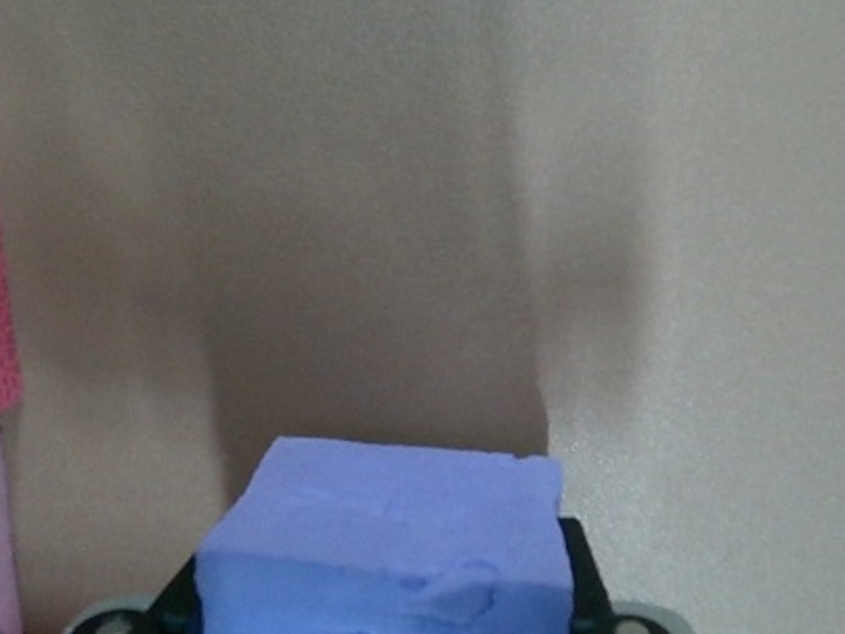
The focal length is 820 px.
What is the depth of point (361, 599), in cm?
11.8
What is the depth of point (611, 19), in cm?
16.8
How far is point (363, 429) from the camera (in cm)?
18.3
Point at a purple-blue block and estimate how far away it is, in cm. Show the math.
Pixel: (386, 582)
Endpoints: (201, 603), (570, 610)
Span in the image = √((570 − 201)² + (610 − 603)²) = 369 px
Actual span ≈ 5.5 cm
Depth = focal length × actual span ÷ span in the image = 820 × 5.5 ÷ 369 = 12.2 cm
